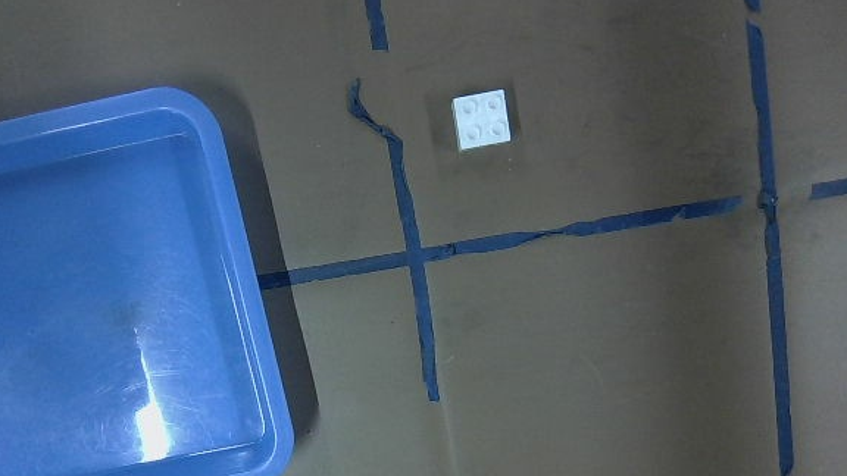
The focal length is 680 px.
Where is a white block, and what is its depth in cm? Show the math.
Position in the image: (481, 116)
Edge pixels: (477, 94), (485, 144)
Apparent span = √((485 - 477)² + (144 - 94)²) = 51 px
Physical span ≈ 3.1 cm
Distance from the camera = focal length × physical span / apparent span = 680 × 3.1 / 51 = 41.3 cm
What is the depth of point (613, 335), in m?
0.47
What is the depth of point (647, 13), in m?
0.43
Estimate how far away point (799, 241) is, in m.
0.46
